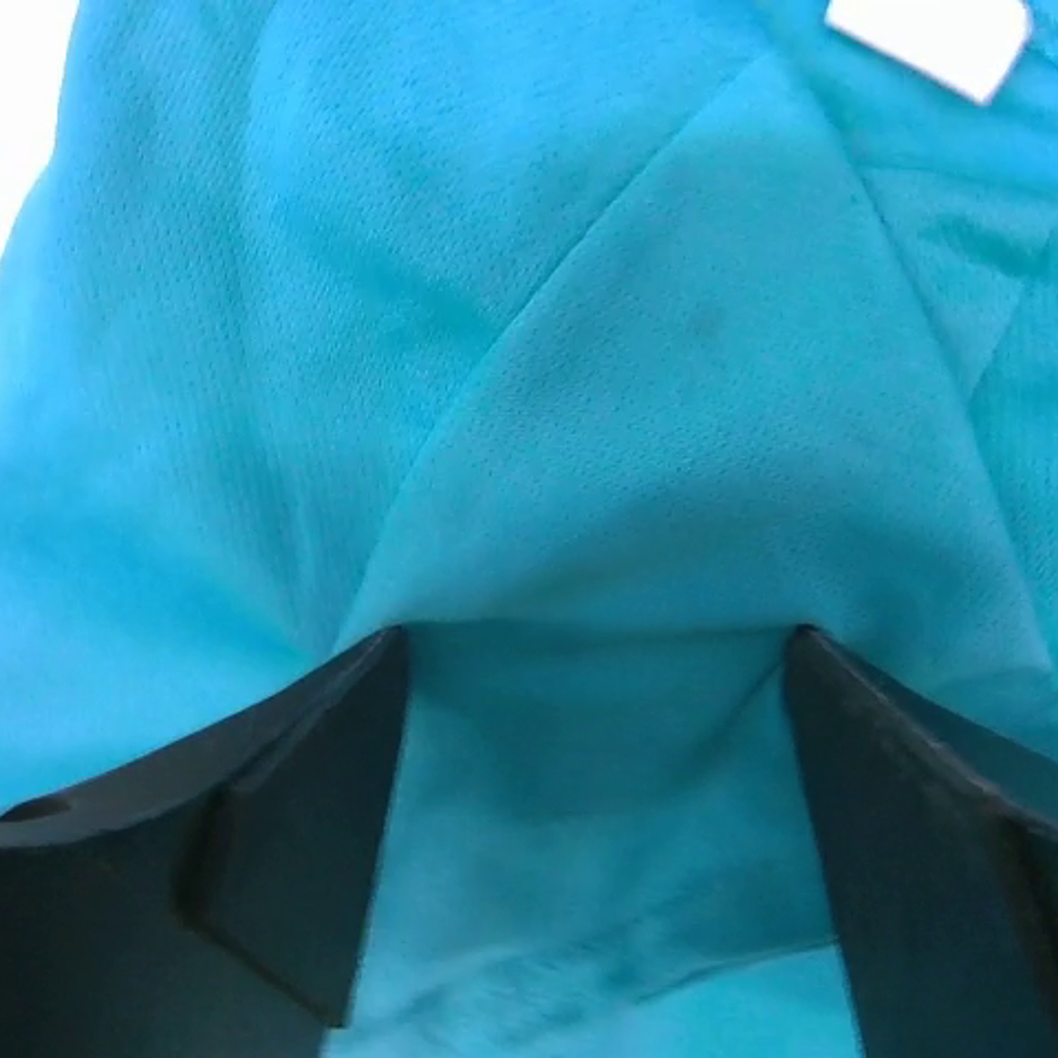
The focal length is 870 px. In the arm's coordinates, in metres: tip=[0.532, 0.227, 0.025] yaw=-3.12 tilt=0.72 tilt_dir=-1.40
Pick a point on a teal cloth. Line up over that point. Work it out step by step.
Teal cloth: pixel (598, 342)
Going straight down, the gripper lands at: (595, 646)
Gap right in the image ~ 0.001 m
Gap up in the image ~ 0.051 m
Image right, in the arm's axes = (cos(yaw), sin(yaw)) = (cos(-3.12), sin(-3.12)) = (-1.000, -0.022)
Image up, in the arm's axes = (-sin(yaw), cos(yaw)) = (0.022, -1.000)
Move = gap right * image right + gap up * image up = 0.001 * (-1.000, -0.022) + 0.051 * (0.022, -1.000) = (0.000, -0.051) m
Target = tip + move = (0.532, 0.227) + (0.000, -0.051) = (0.532, 0.176) m
Length of the move = sqrt(0.000**2 + (-0.051)**2) = 0.051 m
Lined up before the move (within 0.02 m)? 0.051 >= 0.02, so no
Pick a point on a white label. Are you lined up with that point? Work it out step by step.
White label: pixel (966, 45)
Going straight down, the gripper lands at: (595, 646)
Gap right in the image ~ 0.053 m
Gap up in the image ~ 0.092 m
Image right, in the arm's axes = (cos(yaw), sin(yaw)) = (cos(-3.12), sin(-3.12)) = (-1.000, -0.022)
Image up, in the arm's axes = (-sin(yaw), cos(yaw)) = (0.022, -1.000)
Move = gap right * image right + gap up * image up = 0.053 * (-1.000, -0.022) + 0.092 * (0.022, -1.000) = (-0.051, -0.093) m
Target = tip + move = (0.532, 0.227) + (-0.051, -0.093) = (0.481, 0.134) m
Length of the move = sqrt((-0.051)**2 + (-0.093)**2) = 0.106 m
Lined up (within 0.02 m)? 0.106 >= 0.02, so no
